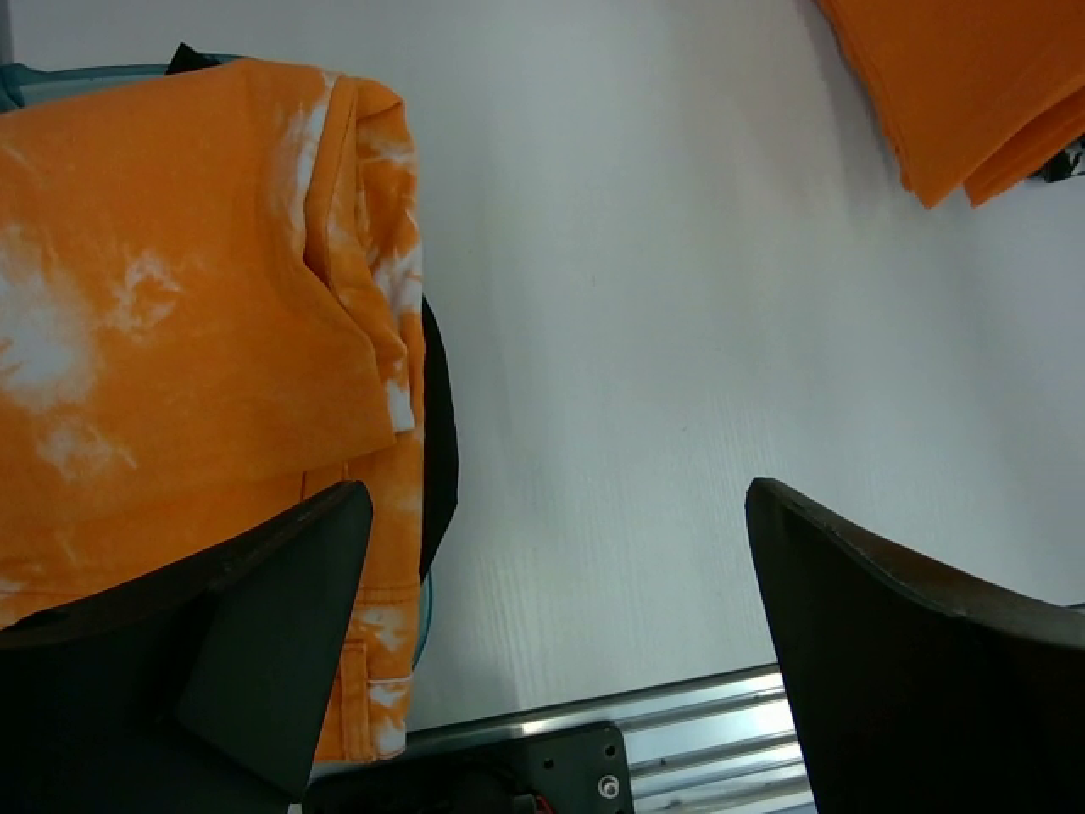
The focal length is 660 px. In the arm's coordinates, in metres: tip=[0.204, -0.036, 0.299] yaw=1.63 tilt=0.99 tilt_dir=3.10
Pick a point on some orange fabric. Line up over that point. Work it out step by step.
Orange fabric: pixel (212, 250)
Going straight down, the gripper lands at: (496, 488)
Error right in the picture ≈ -0.130 m
Error up in the picture ≈ 0.102 m
Picture right, in the arm's axes = (cos(yaw), sin(yaw)) = (cos(1.63), sin(1.63)) = (-0.059, 0.998)
Picture up, in the arm's axes = (-sin(yaw), cos(yaw)) = (-0.998, -0.059)
Move = error right * picture right + error up * picture up = -0.130 * (-0.059, 0.998) + 0.102 * (-0.998, -0.059) = (-0.094, -0.136) m
New position = tip + move = (0.204, -0.036) + (-0.094, -0.136) = (0.110, -0.172) m
Length of the move = sqrt((-0.094)^2 + (-0.136)^2) = 0.165 m
Lined up to begin with (within 0.02 m)? 0.165 >= 0.02, so no
